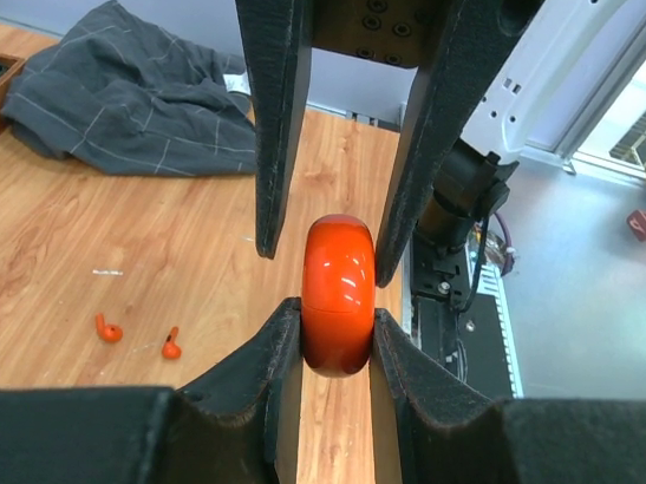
Input: How far away does the spot at pixel [160, 296] sit from the point where this was shot (centimetres)?
Output: 43.8 cm
Input: Would you say the spot at pixel [600, 99] sits under 200 cm away from the camera? (yes/no)
Output: yes
Input: Find the depth of the spot at pixel [232, 340]. In centimetres, please.
Output: 42.4 cm
Input: Identify whichever of the spot at pixel [90, 48] and the spot at pixel [19, 263] lies farther from the camera.
Output: the spot at pixel [90, 48]
Input: How far is the spot at pixel [455, 308] from me, looking through this camera (centimetres)?
Output: 50.1 cm
